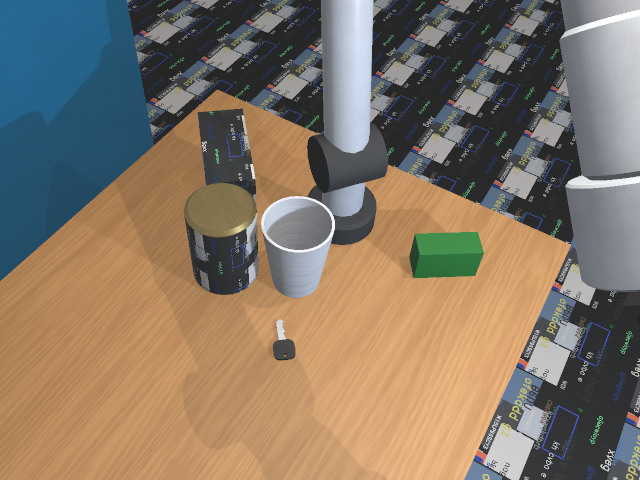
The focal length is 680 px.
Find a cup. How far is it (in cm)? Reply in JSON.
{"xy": [297, 233], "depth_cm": 75.8}
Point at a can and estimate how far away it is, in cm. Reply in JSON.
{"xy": [222, 237], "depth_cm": 67.3}
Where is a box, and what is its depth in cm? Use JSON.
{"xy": [226, 149], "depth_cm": 79.7}
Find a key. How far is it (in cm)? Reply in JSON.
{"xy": [283, 344], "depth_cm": 71.6}
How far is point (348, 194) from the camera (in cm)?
76.3
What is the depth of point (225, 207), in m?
0.691
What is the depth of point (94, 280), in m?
0.759
